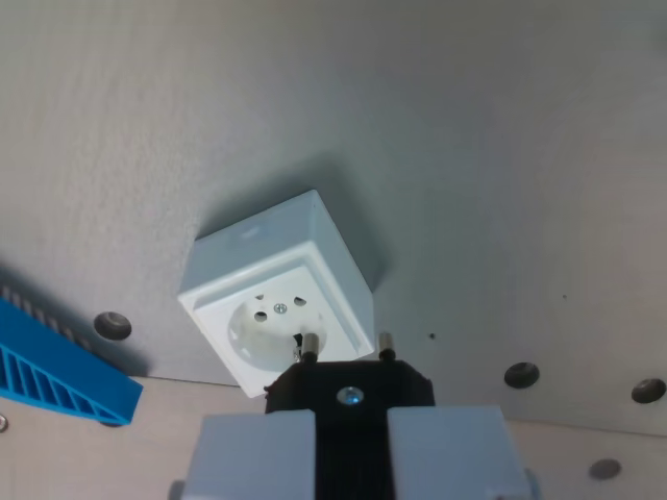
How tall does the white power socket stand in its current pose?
Roughly 2.0 inches
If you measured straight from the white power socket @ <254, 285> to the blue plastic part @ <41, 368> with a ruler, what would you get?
Roughly 4.5 inches
